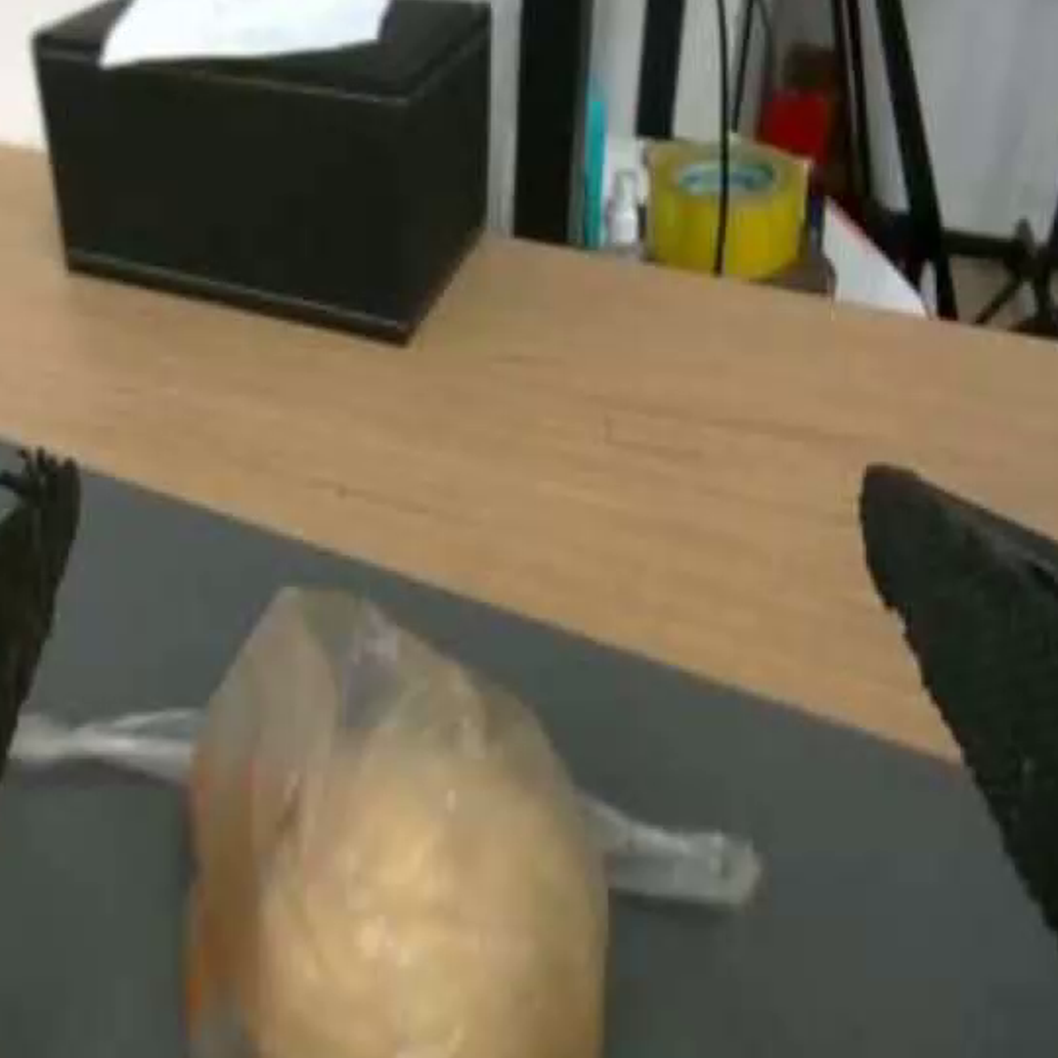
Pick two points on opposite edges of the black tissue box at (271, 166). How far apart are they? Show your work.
Physical size ≈ 21.0 cm
Endpoints: (52, 160), (486, 172)
Size in pixels = sqrt((486 - 52)^2 + (172 - 160)^2) = 434 px
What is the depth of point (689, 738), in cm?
27.1
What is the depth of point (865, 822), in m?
0.252
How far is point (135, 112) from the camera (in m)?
0.431
